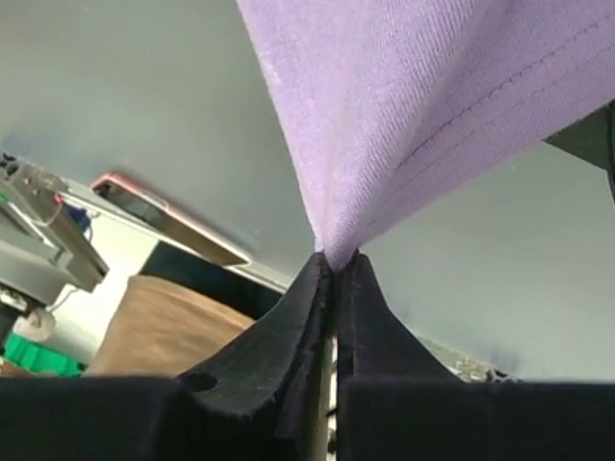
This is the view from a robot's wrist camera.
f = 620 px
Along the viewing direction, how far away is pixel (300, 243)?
Measured from the camera, pixel (300, 243) is 0.509 meters away.
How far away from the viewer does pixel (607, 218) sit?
Measured from the camera, pixel (607, 218) is 0.284 meters away.
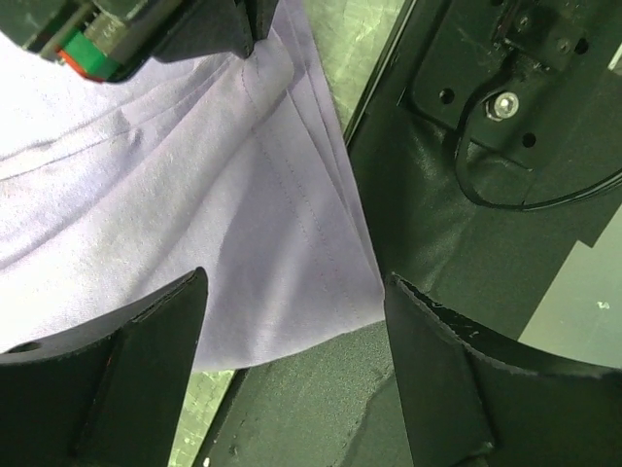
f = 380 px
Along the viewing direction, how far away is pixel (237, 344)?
Measured from the camera, pixel (237, 344) is 0.181 meters away.
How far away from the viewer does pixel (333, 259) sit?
Measured from the camera, pixel (333, 259) is 0.169 meters away.
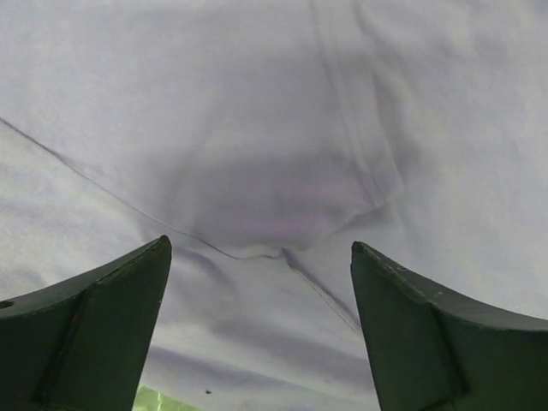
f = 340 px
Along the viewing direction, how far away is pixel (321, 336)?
Measured from the camera, pixel (321, 336) is 0.210 meters away.
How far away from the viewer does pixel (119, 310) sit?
Measured from the camera, pixel (119, 310) is 0.102 meters away.
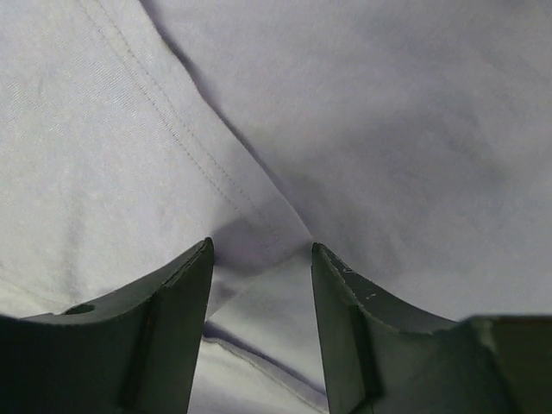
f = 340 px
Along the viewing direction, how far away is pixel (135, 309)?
Measured from the camera, pixel (135, 309) is 0.074 meters away.
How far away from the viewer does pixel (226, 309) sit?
Measured from the camera, pixel (226, 309) is 0.170 meters away.
